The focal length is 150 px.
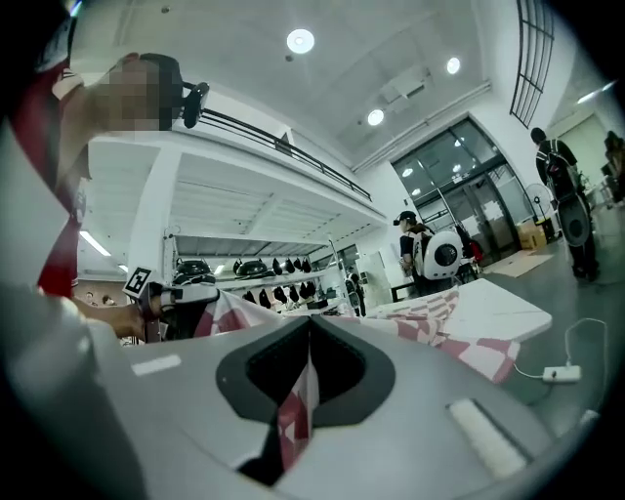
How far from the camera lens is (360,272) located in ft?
16.16

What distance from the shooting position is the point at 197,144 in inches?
47.85

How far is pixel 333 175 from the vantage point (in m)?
3.82

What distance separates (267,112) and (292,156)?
1465 millimetres

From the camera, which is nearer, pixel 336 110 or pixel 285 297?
pixel 285 297

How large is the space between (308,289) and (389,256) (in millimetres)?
3317

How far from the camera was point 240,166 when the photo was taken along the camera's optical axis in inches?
59.52

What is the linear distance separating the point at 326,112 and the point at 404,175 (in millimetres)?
3455

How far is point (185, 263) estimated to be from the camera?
1.00 metres

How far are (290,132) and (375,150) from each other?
3.43 metres

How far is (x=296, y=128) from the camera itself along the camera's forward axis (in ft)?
11.54

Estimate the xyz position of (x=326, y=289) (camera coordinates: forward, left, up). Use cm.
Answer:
(634.7, -59.8, -192.0)

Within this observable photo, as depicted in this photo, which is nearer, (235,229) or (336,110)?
(235,229)

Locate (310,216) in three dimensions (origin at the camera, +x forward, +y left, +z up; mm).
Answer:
(3610, 74, 733)

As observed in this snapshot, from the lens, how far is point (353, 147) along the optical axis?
527.5cm

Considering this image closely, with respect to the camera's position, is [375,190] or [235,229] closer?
[235,229]

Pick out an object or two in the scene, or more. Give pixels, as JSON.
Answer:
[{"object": "table", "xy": [488, 308]}, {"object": "tablecloth", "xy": [294, 421]}]

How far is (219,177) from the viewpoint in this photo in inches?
61.89
